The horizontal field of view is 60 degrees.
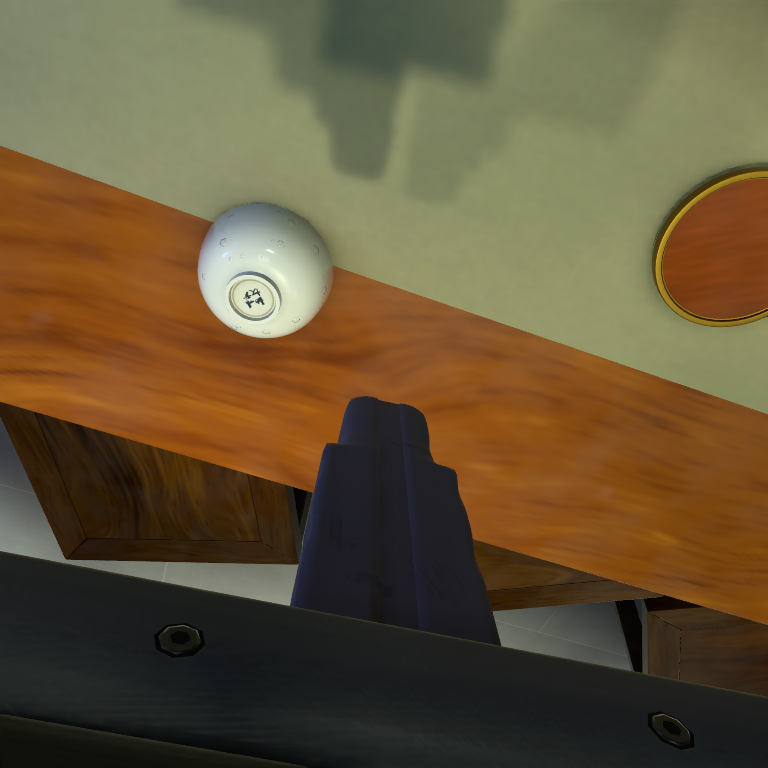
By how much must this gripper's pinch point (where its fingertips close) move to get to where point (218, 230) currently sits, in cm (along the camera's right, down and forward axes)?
(-7.4, -8.5, 11.7)

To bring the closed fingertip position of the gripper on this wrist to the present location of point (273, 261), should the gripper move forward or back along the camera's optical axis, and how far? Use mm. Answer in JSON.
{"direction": "forward", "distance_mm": 110}

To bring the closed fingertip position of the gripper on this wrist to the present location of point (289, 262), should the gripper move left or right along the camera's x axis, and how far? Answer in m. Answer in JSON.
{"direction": "left", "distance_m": 0.041}

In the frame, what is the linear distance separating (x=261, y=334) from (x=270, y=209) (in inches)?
2.29

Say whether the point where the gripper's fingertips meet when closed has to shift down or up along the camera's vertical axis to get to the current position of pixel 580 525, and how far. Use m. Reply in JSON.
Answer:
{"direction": "down", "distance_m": 0.072}

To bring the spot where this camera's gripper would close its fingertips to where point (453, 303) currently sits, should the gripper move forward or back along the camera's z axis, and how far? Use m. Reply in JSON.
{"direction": "forward", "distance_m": 0.148}

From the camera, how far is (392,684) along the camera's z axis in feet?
0.214

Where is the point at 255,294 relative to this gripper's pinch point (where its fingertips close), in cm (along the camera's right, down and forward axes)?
(-5.7, -5.6, 11.6)

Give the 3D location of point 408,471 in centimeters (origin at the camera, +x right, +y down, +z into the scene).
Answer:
(0.5, 1.8, 13.9)

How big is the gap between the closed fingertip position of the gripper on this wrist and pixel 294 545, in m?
0.751

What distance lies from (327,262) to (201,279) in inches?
2.32

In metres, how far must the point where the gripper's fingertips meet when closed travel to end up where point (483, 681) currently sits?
0.118

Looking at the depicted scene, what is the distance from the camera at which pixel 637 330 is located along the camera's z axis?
335 millimetres

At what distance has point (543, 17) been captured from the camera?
0.854ft

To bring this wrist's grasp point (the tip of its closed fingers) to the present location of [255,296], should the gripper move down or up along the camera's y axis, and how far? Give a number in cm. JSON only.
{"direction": "up", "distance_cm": 5.5}

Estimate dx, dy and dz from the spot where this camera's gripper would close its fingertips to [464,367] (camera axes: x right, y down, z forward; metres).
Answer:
(0.044, -0.024, 0.170)

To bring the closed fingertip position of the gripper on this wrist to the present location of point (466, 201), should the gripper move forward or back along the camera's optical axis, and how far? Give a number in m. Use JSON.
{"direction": "forward", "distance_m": 0.118}

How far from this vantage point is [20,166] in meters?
0.307

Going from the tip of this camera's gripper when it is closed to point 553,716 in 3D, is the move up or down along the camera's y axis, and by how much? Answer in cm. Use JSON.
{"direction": "down", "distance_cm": 1.7}

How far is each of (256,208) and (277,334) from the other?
59 mm
